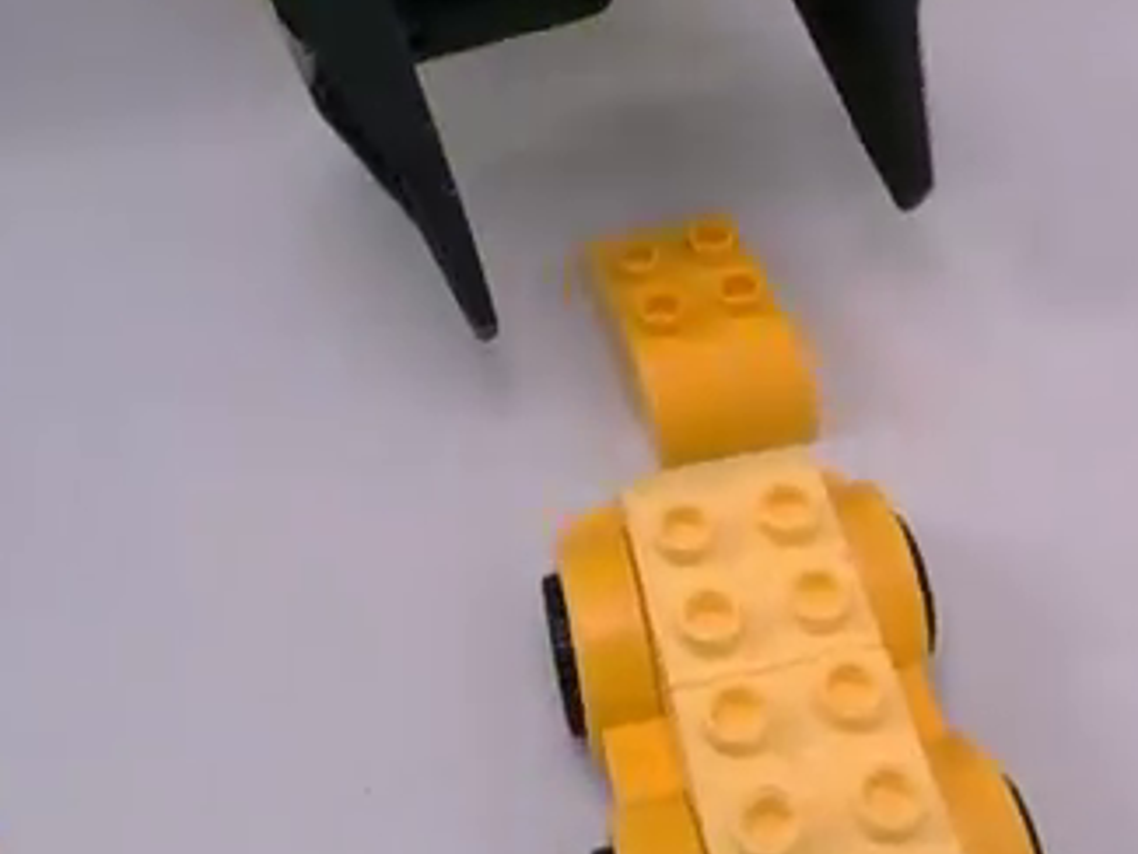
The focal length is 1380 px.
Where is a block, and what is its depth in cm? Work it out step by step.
Pixel: (716, 362)
Edges: (624, 371), (777, 312)
Size in the image = √((777 - 624)² + (371 - 312)²) = 164 px
Physical size ≈ 3.2 cm
Depth = focal length × physical size / size in the image = 1380 × 3.2 / 164 = 26.9 cm
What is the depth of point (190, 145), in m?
0.350
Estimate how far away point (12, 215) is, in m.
0.333
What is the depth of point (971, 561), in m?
0.252
